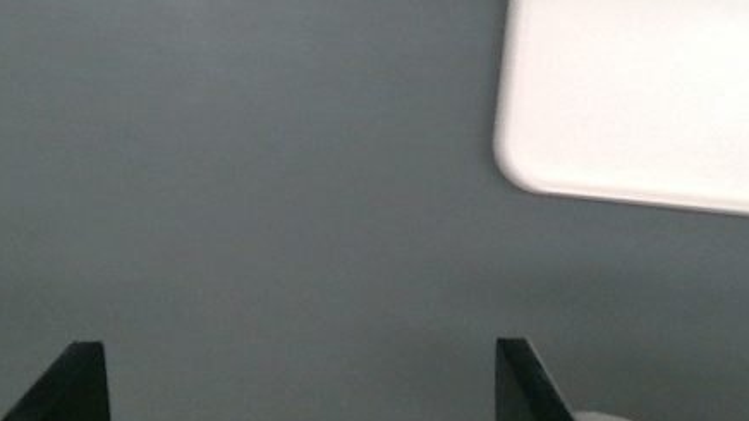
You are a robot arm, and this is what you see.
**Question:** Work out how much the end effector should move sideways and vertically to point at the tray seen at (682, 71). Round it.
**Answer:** Adjust 0.23 m right and 0.08 m up.

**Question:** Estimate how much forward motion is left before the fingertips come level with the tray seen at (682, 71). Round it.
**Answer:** About 0.28 m.

